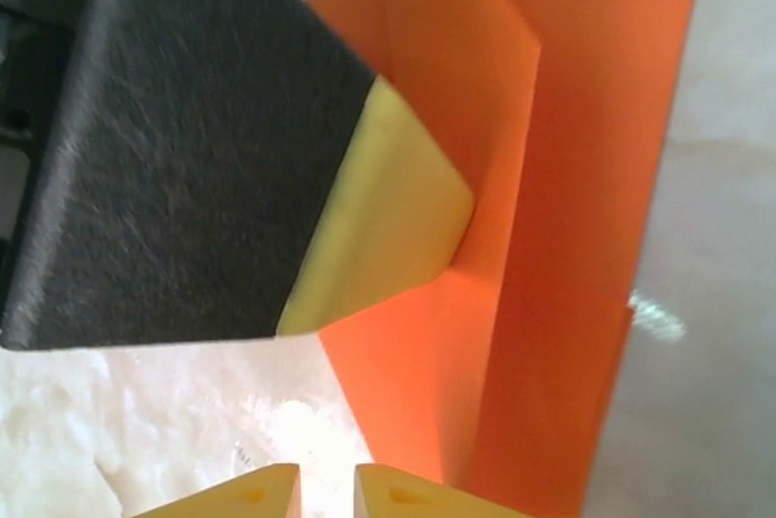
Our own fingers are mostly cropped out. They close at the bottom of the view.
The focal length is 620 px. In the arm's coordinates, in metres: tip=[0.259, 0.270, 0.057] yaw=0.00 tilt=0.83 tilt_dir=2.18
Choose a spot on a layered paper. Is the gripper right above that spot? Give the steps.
Layered paper: at (575, 192)
Spot straight below the gripper: (444, 461)
Offset right in the picture ≈ 0.032 m
Offset up in the picture ≈ 0.054 m
Picture right, in the arm's axes = (cos(yaw), sin(yaw)) = (cos(0.00), sin(0.00)) = (1.000, 0.000)
Picture up, in the arm's axes = (-sin(yaw), cos(yaw)) = (0.000, 1.000)
Move = offset right × picture right + offset up × picture up = 0.032 × (1.000, 0.000) + 0.054 × (0.000, 1.000) = (0.032, 0.054) m
Target = tip + move = (0.259, 0.270) + (0.032, 0.054) = (0.291, 0.324) m
Distance to move = √(0.032² + 0.054²) = 0.063 m
Lined up (within 0.02 m)? 0.063 ≥ 0.02, so no
